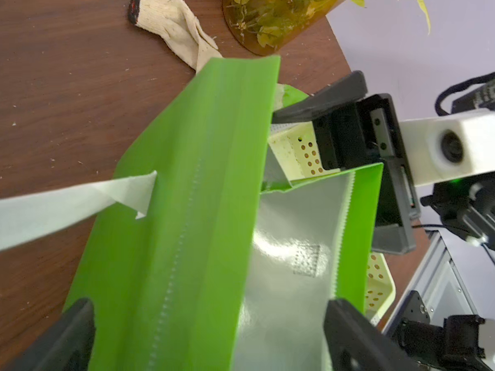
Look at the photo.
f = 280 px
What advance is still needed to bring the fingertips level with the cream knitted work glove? 40.3 centimeters
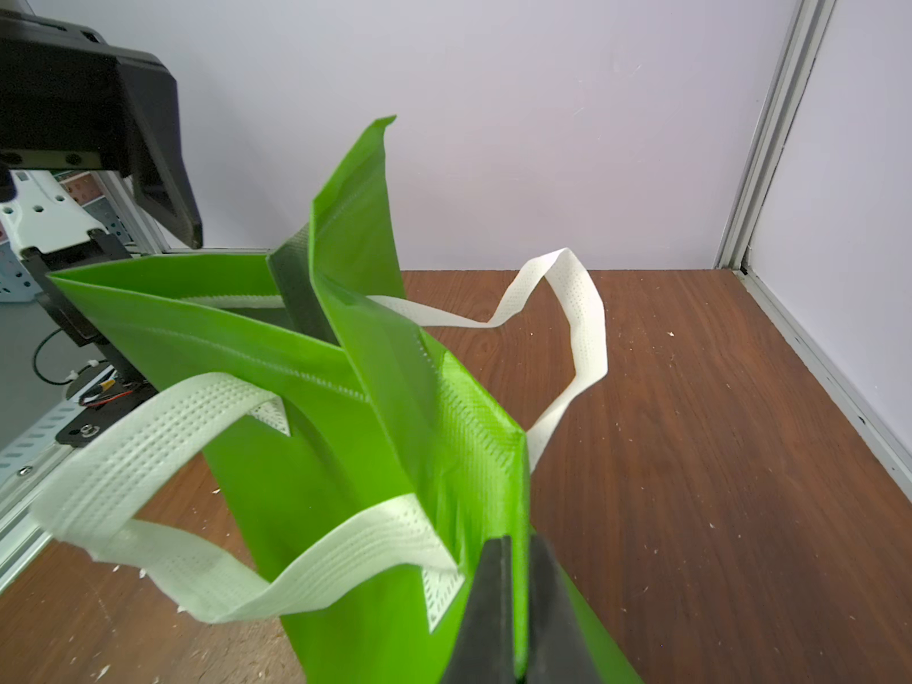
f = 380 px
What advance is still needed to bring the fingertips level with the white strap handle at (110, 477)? 1.5 centimeters
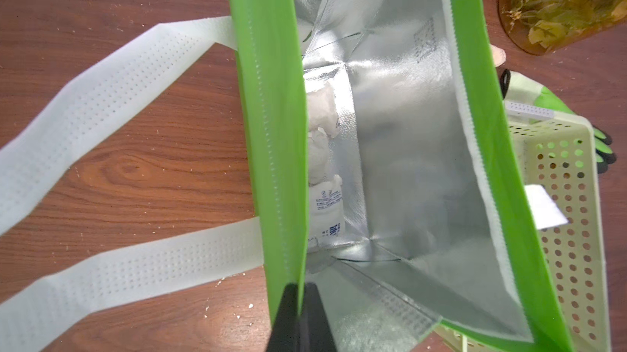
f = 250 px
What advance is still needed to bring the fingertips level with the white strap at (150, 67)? 5.2 centimeters
